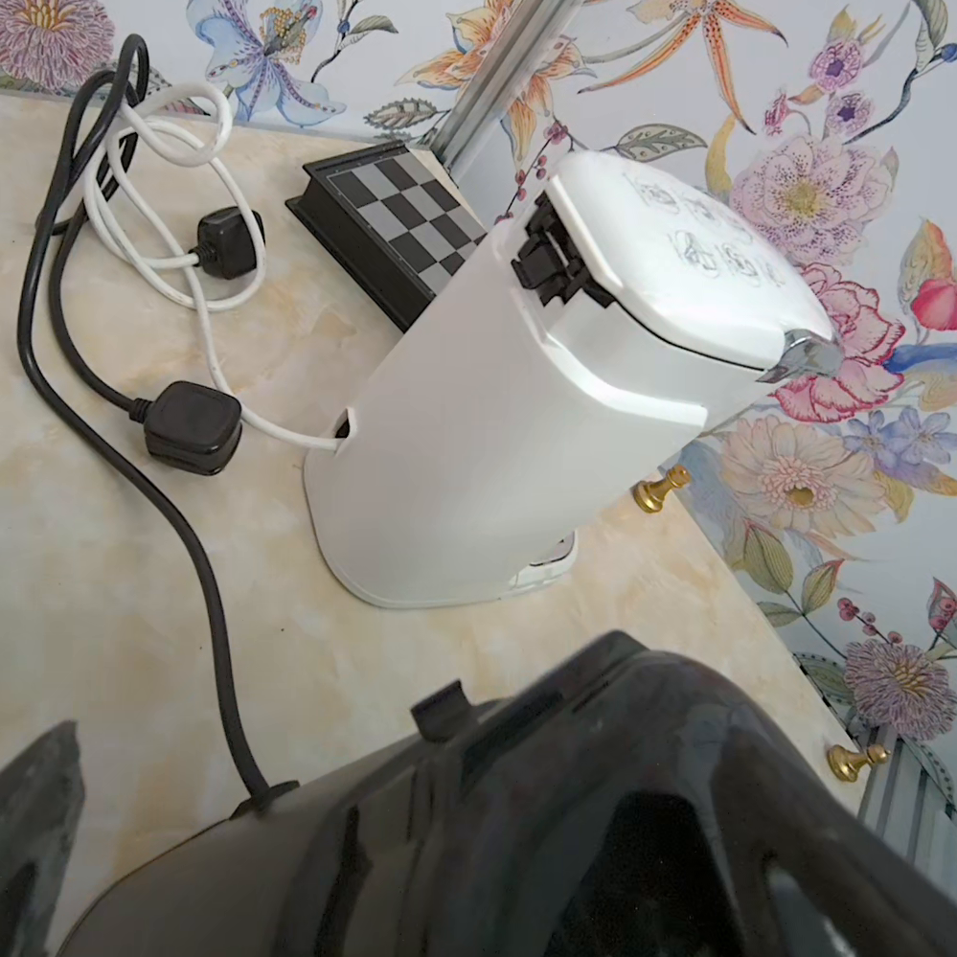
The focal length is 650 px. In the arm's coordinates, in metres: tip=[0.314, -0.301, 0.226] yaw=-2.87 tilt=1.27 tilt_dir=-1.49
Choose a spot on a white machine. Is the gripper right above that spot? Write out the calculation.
White machine: at (624, 319)
Spot straight below the gripper: (90, 927)
Offset right in the picture ≈ 0.095 m
Offset up in the picture ≈ 0.156 m
Picture right, in the arm's axes = (cos(yaw), sin(yaw)) = (cos(-2.87), sin(-2.87)) = (-0.963, -0.268)
Picture up, in the arm's axes = (-sin(yaw), cos(yaw)) = (0.268, -0.963)
Move = offset right * picture right + offset up * picture up = 0.095 * (-0.963, -0.268) + 0.156 * (0.268, -0.963) = (-0.050, -0.176) m
Target = tip + move = (0.314, -0.301) + (-0.050, -0.176) = (0.264, -0.477) m
Length of the move = sqrt((-0.050)^2 + (-0.176)^2) = 0.183 m
Lined up (within 0.02 m)? 0.183 >= 0.02, so no
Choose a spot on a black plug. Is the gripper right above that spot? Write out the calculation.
Black plug: at (190, 420)
Spot straight below the gripper: (90, 927)
Offset right in the picture ≈ -0.019 m (as if seen from straight overhead; perspective puts the point's pixel right of the landing spot)
Offset up in the picture ≈ 0.188 m
Picture right, in the arm's axes = (cos(yaw), sin(yaw)) = (cos(-2.87), sin(-2.87)) = (-0.963, -0.268)
Picture up, in the arm's axes = (-sin(yaw), cos(yaw)) = (0.268, -0.963)
Move = offset right * picture right + offset up * picture up = -0.019 * (-0.963, -0.268) + 0.188 * (0.268, -0.963) = (0.069, -0.176) m
Target = tip + move = (0.314, -0.301) + (0.069, -0.176) = (0.383, -0.477) m
Length of the move = sqrt(0.069^2 + (-0.176)^2) = 0.189 m
Lined up (within 0.02 m)? 0.189 >= 0.02, so no
